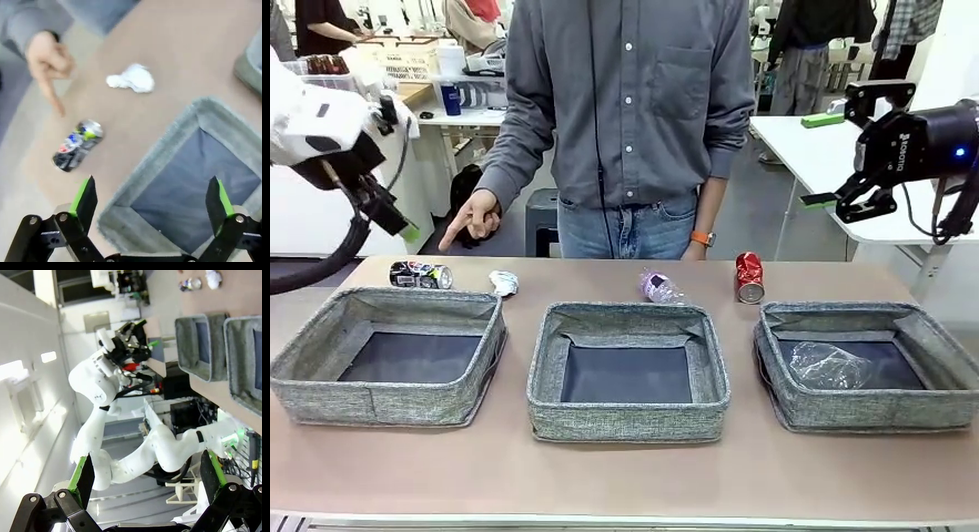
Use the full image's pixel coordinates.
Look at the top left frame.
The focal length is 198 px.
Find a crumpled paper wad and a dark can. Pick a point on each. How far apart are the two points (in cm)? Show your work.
Crumpled paper wad: pixel (131, 77), depth ≈ 35.8 cm
Dark can: pixel (78, 144), depth ≈ 36.6 cm
Difference in the image plane ≈ 16.1 cm
Depth difference = 36.6 - 35.8 = 0.8 cm
Straight-line distance = √(difference in the image plane² + depth difference²) = √(16.1² + 0.8²) = 16.1 cm
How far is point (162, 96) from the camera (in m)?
0.377
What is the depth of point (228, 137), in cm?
33.0
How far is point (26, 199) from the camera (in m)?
1.550
